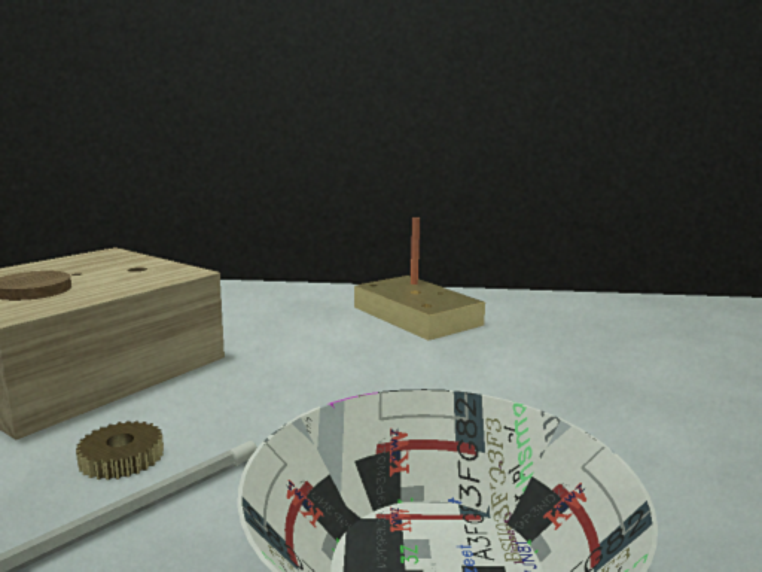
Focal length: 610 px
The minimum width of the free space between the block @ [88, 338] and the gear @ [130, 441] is 35 millimetres.
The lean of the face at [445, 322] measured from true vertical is 0 degrees.
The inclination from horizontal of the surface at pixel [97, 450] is 0 degrees.
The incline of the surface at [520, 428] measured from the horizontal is 52 degrees.
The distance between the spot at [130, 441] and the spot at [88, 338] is 63 millimetres.
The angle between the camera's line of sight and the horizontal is 16 degrees.
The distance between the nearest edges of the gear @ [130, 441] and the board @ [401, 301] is 197 millimetres.
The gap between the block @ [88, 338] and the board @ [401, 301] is 128 millimetres.
